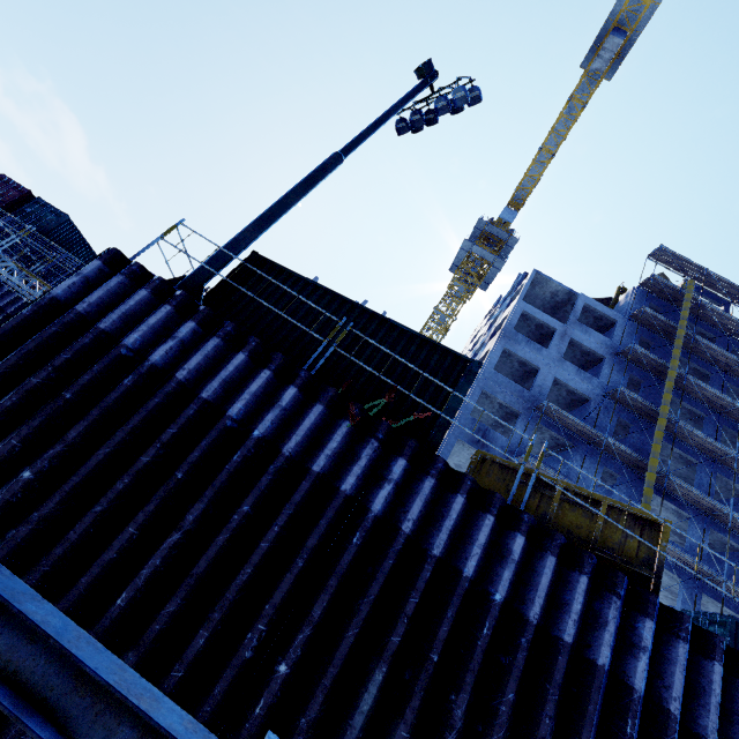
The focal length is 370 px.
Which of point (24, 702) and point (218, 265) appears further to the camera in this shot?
point (218, 265)

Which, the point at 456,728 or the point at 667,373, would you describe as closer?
the point at 456,728

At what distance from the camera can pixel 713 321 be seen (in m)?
29.9

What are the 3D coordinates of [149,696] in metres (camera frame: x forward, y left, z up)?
(2.43, 1.45, -2.15)

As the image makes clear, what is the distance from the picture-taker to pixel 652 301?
30.6 meters

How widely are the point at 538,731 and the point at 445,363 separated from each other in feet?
18.1

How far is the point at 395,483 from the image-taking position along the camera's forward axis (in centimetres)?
540

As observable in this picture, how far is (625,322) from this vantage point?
29141 millimetres

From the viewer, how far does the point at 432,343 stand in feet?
25.9

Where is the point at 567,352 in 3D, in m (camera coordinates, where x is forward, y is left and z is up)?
(29.62, -15.88, 1.34)

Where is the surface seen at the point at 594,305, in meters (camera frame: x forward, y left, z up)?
(29.44, -17.89, 5.11)

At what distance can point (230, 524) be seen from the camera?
15.8 ft

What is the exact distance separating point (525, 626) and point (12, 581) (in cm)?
543

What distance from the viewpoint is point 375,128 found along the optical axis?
10297 millimetres

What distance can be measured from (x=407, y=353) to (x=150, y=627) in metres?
5.84

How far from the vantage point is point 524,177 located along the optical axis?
47031mm

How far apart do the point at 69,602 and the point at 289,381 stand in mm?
3674

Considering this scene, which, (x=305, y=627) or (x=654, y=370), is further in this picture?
(x=654, y=370)

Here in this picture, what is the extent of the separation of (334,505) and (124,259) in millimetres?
5511

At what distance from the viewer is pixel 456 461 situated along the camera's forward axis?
26.9 m

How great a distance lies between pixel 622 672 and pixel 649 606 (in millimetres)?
941

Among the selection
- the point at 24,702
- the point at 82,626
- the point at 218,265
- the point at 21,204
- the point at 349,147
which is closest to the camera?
the point at 24,702

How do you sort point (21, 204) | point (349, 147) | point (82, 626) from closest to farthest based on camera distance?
point (82, 626) < point (349, 147) < point (21, 204)
